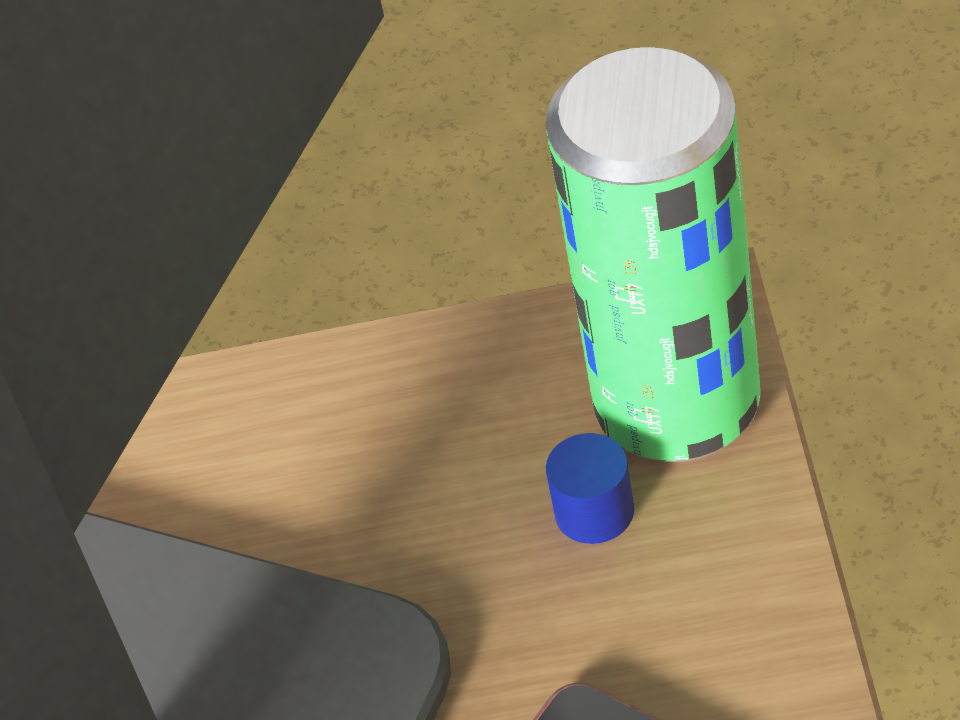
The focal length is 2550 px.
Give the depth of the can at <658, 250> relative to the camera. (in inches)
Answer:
28.2 inches.
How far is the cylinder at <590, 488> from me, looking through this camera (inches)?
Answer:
30.1 inches.
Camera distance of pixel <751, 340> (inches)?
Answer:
30.5 inches.
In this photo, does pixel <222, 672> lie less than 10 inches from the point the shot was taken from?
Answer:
No.
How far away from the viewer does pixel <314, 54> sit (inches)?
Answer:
30.1 inches.
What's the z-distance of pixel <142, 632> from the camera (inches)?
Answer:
30.3 inches.
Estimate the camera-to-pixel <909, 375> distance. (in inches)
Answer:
77.3 inches.
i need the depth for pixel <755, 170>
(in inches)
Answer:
83.6 inches.
